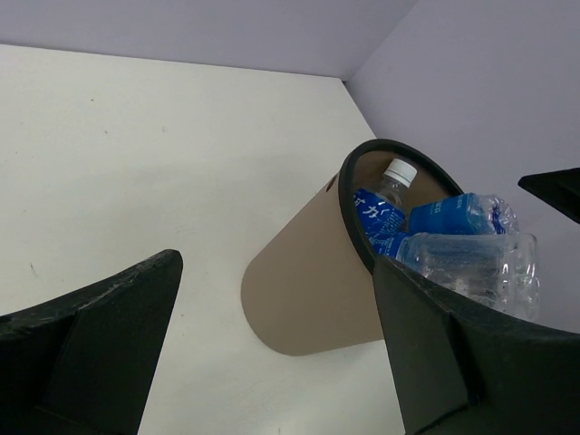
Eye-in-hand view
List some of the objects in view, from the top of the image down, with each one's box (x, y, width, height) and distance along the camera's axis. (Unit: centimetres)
brown cylindrical bin: [241, 140, 221, 215]; 34.2 cm
clear plastic bottle: [354, 159, 63, 87]; 36.6 cm
clear plastic bottle: [408, 193, 110, 42]; 32.6 cm
clear plastic bottle: [382, 233, 157, 88]; 24.3 cm

